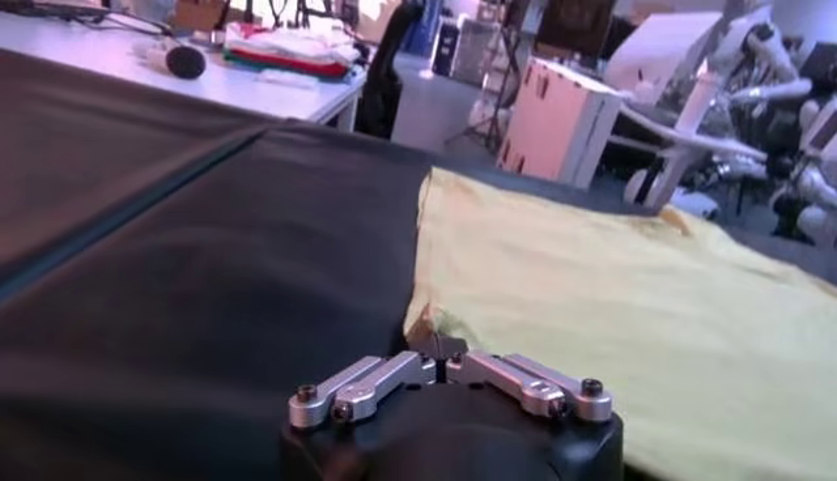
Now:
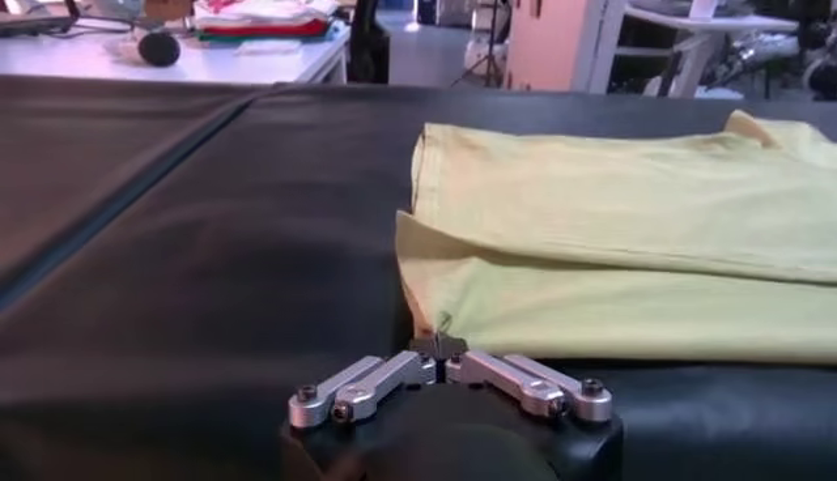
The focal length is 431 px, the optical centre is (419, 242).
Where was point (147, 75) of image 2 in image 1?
[169, 84]
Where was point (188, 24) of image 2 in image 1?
[216, 38]
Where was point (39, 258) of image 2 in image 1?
[39, 255]
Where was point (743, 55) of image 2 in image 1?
[720, 169]
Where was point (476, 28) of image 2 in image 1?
[486, 88]
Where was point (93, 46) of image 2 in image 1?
[122, 43]
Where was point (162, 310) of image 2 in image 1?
[148, 329]
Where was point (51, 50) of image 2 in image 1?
[80, 39]
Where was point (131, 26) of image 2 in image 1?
[162, 32]
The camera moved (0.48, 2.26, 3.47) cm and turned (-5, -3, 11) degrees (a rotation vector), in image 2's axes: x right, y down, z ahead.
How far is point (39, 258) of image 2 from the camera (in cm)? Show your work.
Match in image 1: (39, 255)
Lens distortion: small
Corrected for the turn = (39, 255) rotated by (5, 3, -11) degrees = (85, 285)
Disparity in x = 85 - 39 = 46 px
Pixels from centre = 85 - 419 = -334 px
Depth = (focal length * move right - pixels from centre * move ahead) / disparity = (431 * 0.48 - (-334) * 3.47) / 46 = (206.88 - (-1158.98)) / 46 = 1365.86 / 46 = 29.7 cm
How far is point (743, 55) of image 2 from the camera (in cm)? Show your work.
Match in image 1: (720, 169)
Lens distortion: small
Corrected for the turn = (720, 169) rotated by (5, 3, -11) degrees = (738, 64)
Disparity in y = 64 - 55 = 9 px, too small to triangulate
Depth ~ 192.6 cm
